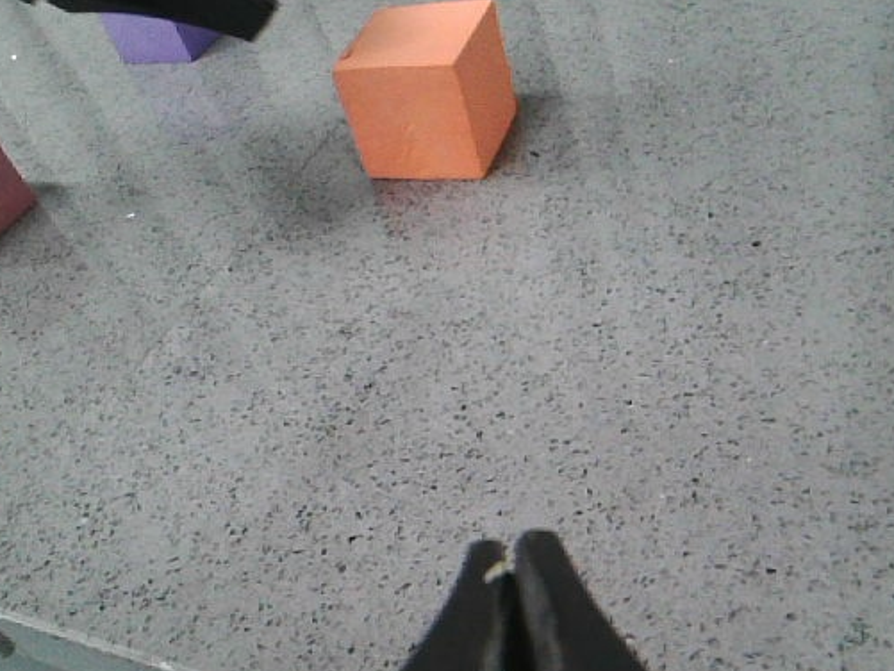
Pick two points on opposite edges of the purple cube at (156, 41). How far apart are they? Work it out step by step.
True size ~ 6.8 cm
Edges: (111, 37), (207, 46)
Apparent size = sqrt((207 - 111)**2 + (46 - 37)**2) = 96 px
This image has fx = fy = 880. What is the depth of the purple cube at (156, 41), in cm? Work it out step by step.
Depth = focal length * true size / apparent size = 880 * 6.8 / 96 = 62.3 cm
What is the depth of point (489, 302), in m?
0.356
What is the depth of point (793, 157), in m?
0.381
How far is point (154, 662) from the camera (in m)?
0.271
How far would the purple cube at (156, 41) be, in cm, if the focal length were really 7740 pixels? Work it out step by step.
Depth = focal length * true size / apparent size = 7740 * 6.8 / 96 = 548.2 cm
